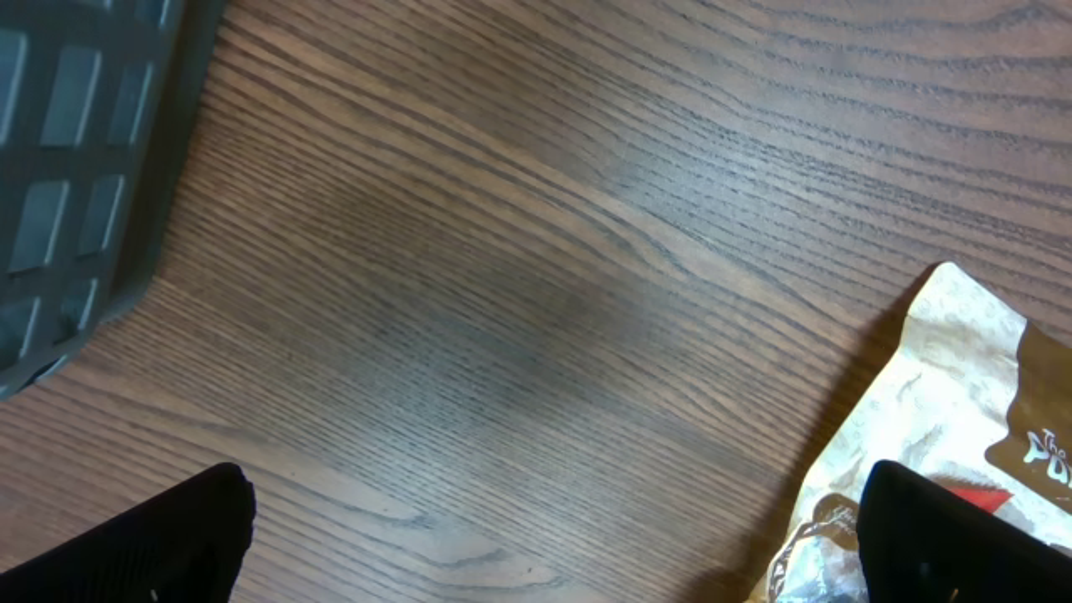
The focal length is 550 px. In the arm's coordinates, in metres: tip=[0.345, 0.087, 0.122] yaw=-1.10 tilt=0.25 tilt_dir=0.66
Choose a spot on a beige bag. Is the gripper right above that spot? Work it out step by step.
Beige bag: pixel (962, 412)
Going straight down, the gripper lands at: (551, 322)
Gap right in the image ≈ 0.146 m
Gap up in the image ≈ -0.024 m
Image right, in the arm's axes = (cos(yaw), sin(yaw)) = (cos(-1.10), sin(-1.10)) = (0.454, -0.891)
Image up, in the arm's axes = (-sin(yaw), cos(yaw)) = (0.891, 0.454)
Move = gap right * image right + gap up * image up = 0.146 * (0.454, -0.891) + (-0.024) * (0.891, 0.454) = (0.045, -0.141) m
Goal = tip + move = (0.345, 0.087) + (0.045, -0.141) = (0.390, -0.054) m
Distance to move = sqrt(0.045^2 + (-0.141)^2) = 0.148 m
Lined up (within 0.02 m)? 0.148 >= 0.02, so no
